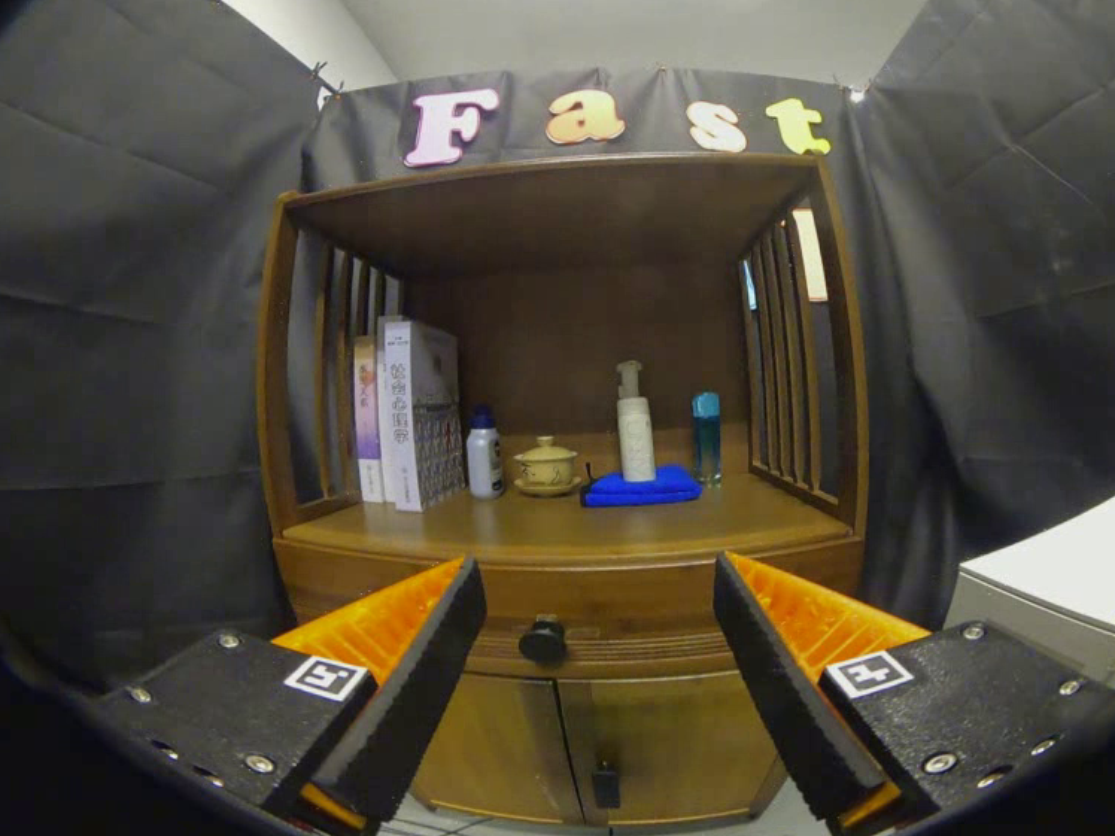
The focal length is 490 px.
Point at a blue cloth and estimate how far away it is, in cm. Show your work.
Location: (673, 489)
Edges: (586, 493), (693, 481)
Apparent size = sqrt((693 - 586)**2 + (493 - 481)**2) = 108 px
Actual size ~ 12.6 cm
Depth = focal length * actual size / apparent size = 490 * 12.6 / 108 = 57.2 cm
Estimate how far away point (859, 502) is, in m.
0.348
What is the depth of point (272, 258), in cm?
39.6
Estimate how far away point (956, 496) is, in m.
0.909
